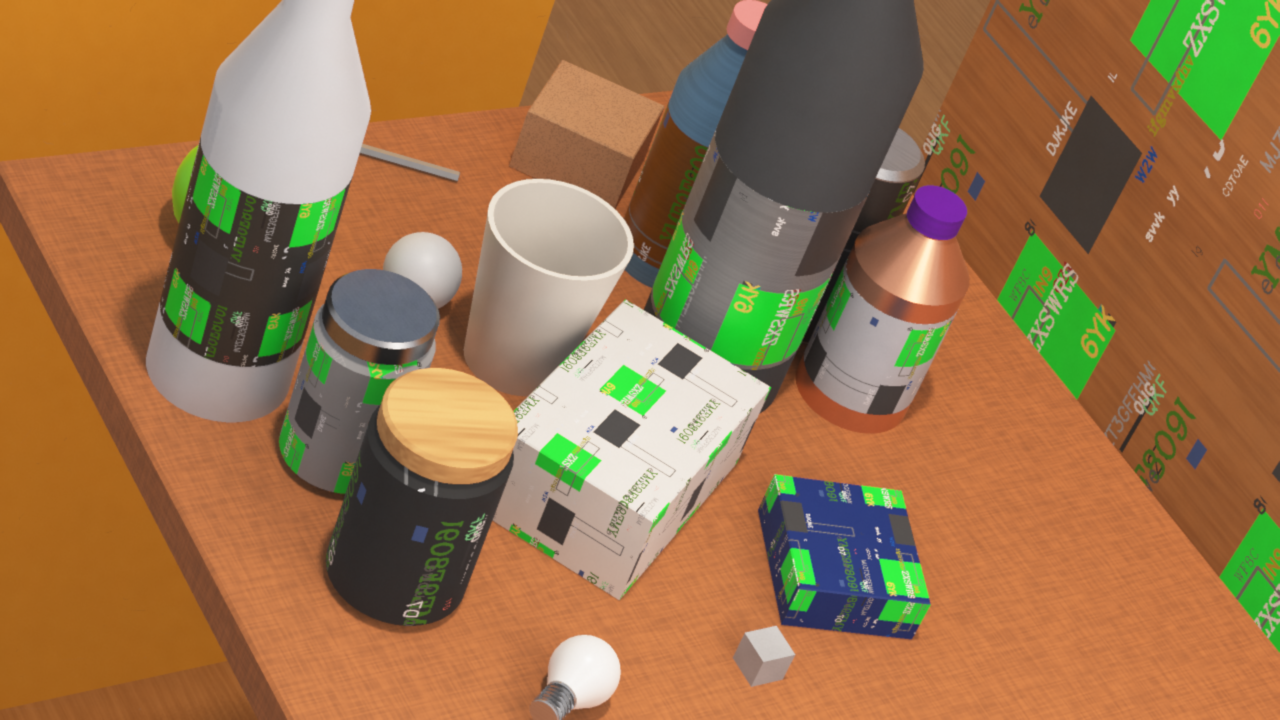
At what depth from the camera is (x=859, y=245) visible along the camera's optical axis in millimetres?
1522

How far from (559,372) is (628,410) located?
0.041 meters

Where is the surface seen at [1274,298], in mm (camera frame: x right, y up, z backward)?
(387, 37, -1692)

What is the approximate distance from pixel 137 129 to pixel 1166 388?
0.749 m

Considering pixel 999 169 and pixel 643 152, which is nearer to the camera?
pixel 643 152

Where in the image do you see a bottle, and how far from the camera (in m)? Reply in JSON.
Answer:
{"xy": [887, 316], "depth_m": 1.513}

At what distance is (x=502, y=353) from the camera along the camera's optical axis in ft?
4.868

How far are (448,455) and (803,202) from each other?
0.860 ft

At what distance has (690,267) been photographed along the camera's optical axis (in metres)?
1.490

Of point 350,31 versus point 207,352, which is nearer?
point 350,31

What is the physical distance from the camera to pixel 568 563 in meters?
1.419

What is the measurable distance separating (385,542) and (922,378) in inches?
14.94

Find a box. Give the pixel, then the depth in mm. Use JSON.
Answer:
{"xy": [842, 557], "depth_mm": 1445}

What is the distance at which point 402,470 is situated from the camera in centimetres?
129.3

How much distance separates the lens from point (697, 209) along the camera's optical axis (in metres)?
1.478

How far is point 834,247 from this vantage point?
1.473 metres

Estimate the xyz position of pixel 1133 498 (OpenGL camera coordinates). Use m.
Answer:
(0.284, -0.080, -1.598)

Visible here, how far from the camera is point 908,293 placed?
59.16 inches

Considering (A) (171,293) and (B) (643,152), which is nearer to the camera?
(A) (171,293)
